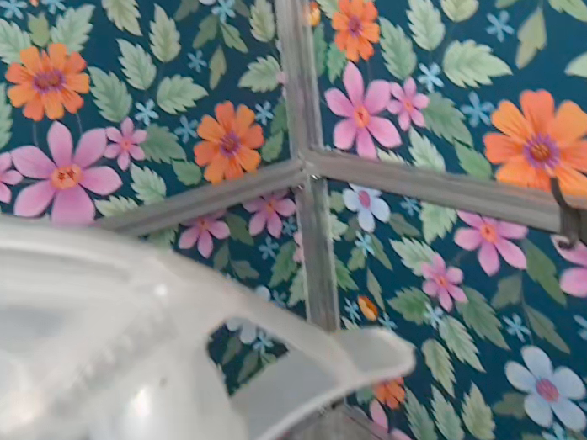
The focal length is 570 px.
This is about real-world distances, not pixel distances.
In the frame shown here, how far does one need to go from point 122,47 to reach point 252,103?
0.23m

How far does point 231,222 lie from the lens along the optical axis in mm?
876

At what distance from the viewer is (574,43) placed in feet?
1.91

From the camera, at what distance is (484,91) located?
669 millimetres

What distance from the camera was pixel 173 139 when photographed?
782 millimetres

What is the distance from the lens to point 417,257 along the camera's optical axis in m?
0.82

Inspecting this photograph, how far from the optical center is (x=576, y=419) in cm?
71.6

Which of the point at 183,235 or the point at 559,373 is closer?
the point at 559,373

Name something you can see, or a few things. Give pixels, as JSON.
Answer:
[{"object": "nozzle", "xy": [32, 329]}]

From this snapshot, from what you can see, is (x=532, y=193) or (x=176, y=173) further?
(x=176, y=173)

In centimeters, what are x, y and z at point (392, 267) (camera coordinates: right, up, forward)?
(12.9, -5.8, 86.2)

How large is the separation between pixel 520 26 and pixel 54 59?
0.52 m

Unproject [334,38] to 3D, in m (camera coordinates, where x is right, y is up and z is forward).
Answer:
(0.053, 0.242, 0.814)

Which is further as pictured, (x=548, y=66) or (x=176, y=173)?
(x=176, y=173)

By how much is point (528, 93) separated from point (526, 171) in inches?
3.02

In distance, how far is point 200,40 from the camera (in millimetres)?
786

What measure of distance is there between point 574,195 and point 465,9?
20.9 cm

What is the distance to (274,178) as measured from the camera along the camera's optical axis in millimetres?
880
